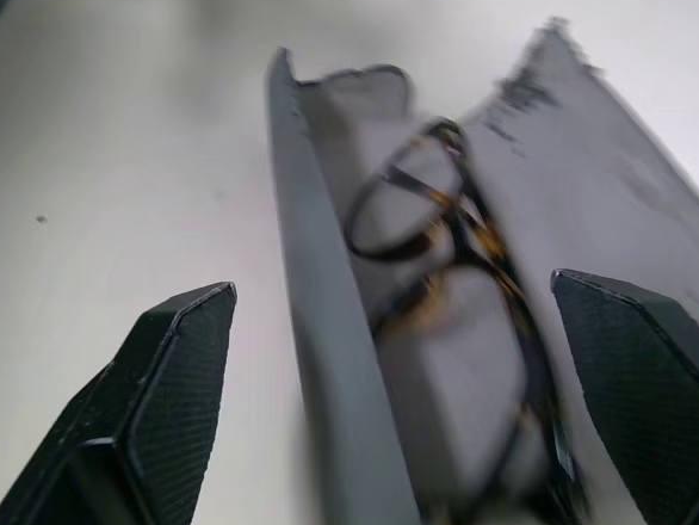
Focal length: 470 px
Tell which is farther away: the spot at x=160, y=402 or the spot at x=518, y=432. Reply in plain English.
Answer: Comparing the spot at x=160, y=402 with the spot at x=518, y=432, the object at greater depth is the spot at x=518, y=432.
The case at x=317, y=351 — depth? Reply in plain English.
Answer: In this image, the depth of the case at x=317, y=351 is roughly 10.8 centimetres.
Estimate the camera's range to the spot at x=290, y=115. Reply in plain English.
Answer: Judging by eye, the spot at x=290, y=115 is 15.4 centimetres from the camera.
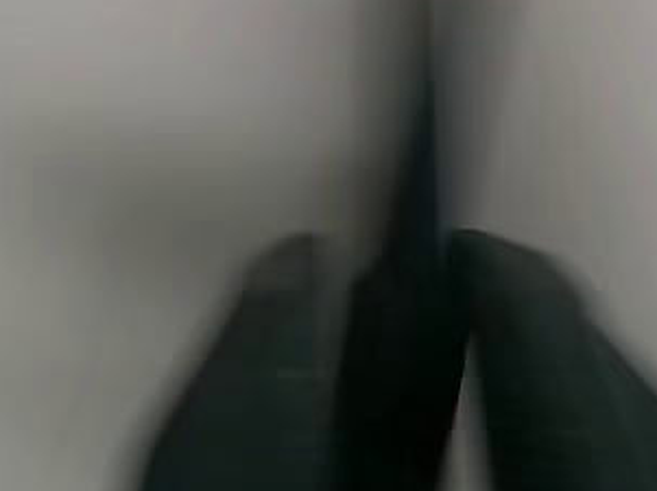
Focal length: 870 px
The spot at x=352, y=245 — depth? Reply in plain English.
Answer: In this image, the depth of the spot at x=352, y=245 is roughly 9.8 centimetres.
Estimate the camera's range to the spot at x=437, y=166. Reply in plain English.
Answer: Judging by eye, the spot at x=437, y=166 is 9.8 centimetres from the camera.
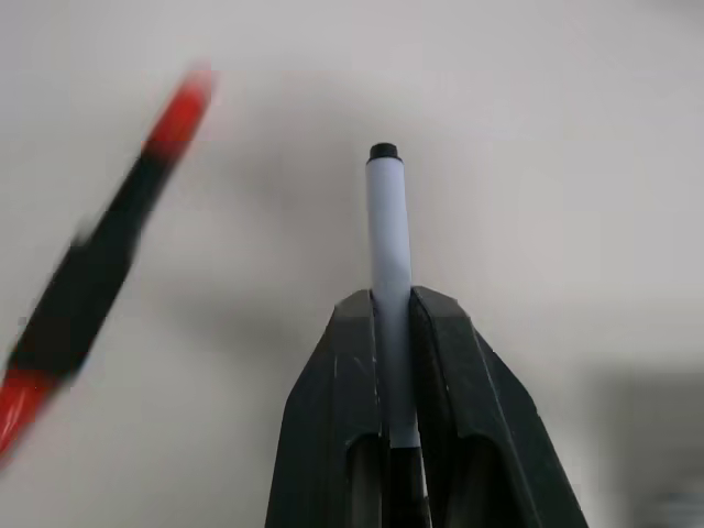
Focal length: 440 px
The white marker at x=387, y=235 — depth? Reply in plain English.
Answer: In this image, the depth of the white marker at x=387, y=235 is roughly 9.8 centimetres.
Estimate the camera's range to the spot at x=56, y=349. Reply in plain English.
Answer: Judging by eye, the spot at x=56, y=349 is 11.2 centimetres from the camera.
